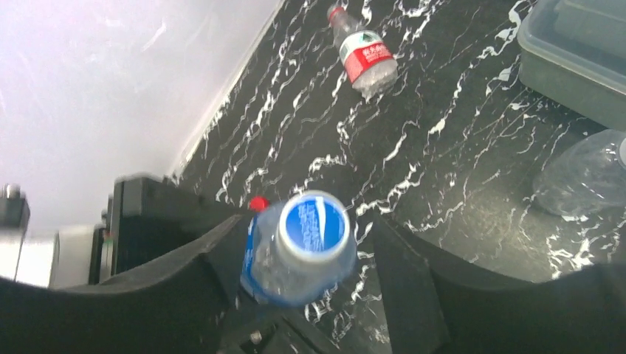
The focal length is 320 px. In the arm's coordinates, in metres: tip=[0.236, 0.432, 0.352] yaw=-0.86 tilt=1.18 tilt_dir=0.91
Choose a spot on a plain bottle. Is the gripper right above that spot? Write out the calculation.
Plain bottle: pixel (579, 186)
Where the gripper would land: (309, 221)
Offset right in the picture ≈ 0.159 m
Offset up in the picture ≈ 0.042 m
Picture right, in the arm's axes = (cos(yaw), sin(yaw)) = (cos(-0.86), sin(-0.86)) = (0.652, -0.758)
Picture up, in the arm's axes = (-sin(yaw), cos(yaw)) = (0.758, 0.652)
Move = offset right * picture right + offset up * picture up = 0.159 * (0.652, -0.758) + 0.042 * (0.758, 0.652) = (0.136, -0.093) m
Goal = tip + move = (0.236, 0.432) + (0.136, -0.093) = (0.372, 0.339) m
Distance to move = sqrt(0.136^2 + (-0.093)^2) = 0.165 m
Lined up (within 0.02 m)? 0.165 >= 0.02, so no
